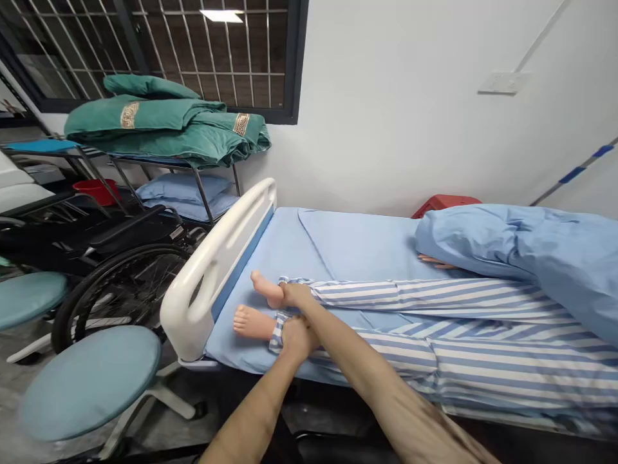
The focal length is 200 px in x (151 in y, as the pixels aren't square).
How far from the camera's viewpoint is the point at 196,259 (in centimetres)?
40.5

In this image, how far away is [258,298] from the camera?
24.20 inches

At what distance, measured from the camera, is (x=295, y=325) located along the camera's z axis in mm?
458

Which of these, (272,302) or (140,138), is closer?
(272,302)

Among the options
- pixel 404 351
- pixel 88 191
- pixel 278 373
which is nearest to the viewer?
pixel 278 373

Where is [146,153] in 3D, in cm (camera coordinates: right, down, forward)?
(-81.3, -51.4, 92.2)

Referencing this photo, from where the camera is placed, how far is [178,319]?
13.99 inches

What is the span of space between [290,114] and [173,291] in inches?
52.32

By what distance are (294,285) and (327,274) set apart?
222 mm

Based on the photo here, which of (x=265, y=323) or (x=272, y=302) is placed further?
(x=272, y=302)

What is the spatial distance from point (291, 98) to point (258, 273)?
1.27 meters

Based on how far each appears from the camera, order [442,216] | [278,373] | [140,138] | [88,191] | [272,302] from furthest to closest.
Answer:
[88,191] > [140,138] > [442,216] > [272,302] > [278,373]

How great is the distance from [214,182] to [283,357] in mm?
1345

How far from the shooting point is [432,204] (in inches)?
58.51

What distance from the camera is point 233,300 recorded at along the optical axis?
576 mm

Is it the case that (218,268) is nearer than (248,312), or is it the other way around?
(248,312)

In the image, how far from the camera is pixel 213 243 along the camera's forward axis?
446mm

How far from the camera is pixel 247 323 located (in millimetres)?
417

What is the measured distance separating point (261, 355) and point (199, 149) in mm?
948

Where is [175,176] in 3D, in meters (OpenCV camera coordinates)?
(-0.856, -0.469, 1.195)

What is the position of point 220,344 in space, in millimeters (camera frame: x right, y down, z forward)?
(-219, 364, 471)

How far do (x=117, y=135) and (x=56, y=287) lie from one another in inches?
36.92

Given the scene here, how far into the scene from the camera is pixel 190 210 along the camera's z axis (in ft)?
4.05
